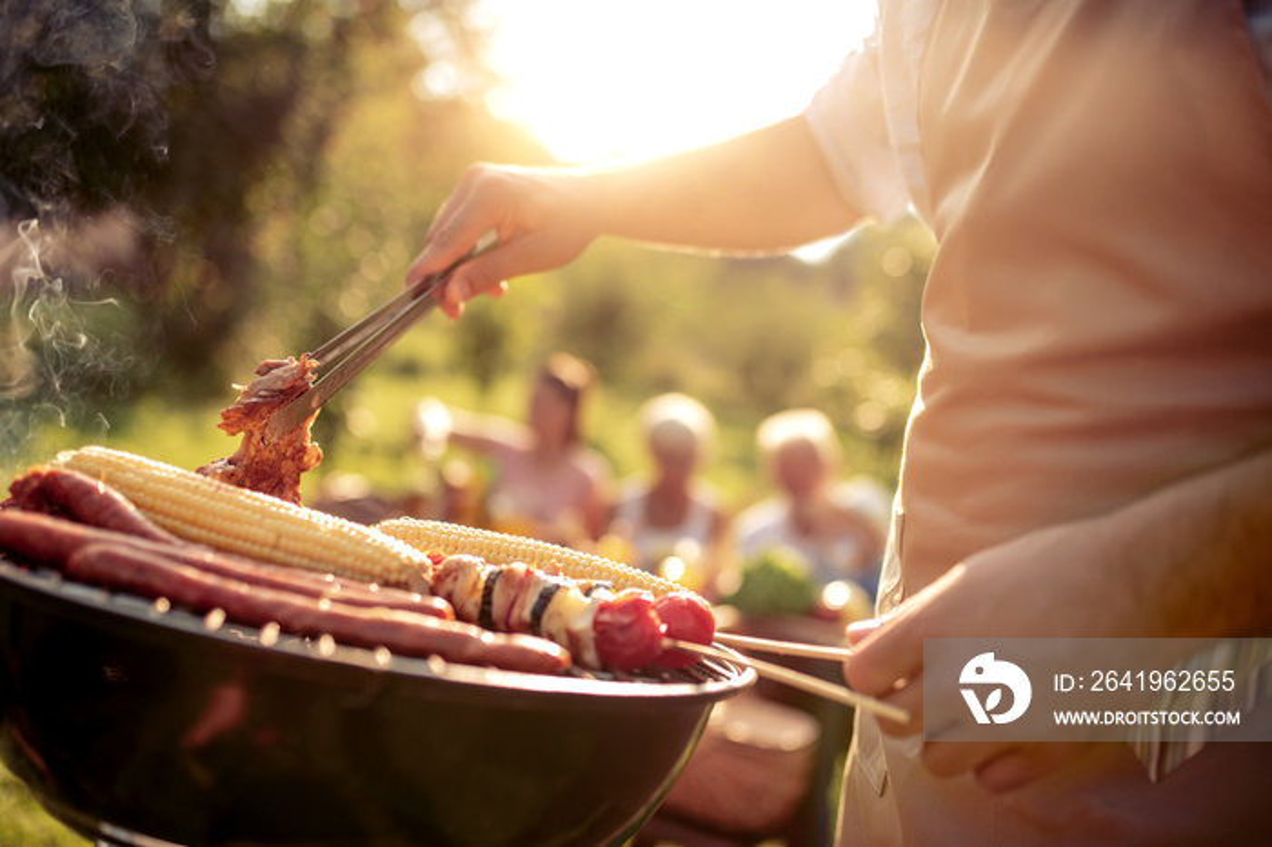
Relative to the camera, the wooden skewer at x=798, y=680 sits at a depth of 499 mm.
The camera sees the sausage at x=308, y=613 at a depth of 507 mm.
The estimated depth of the corn on the cob at x=251, y=520 from the camera is 631 mm.
From the look of it, the metal tongs at x=366, y=344 are 697 mm from the camera.
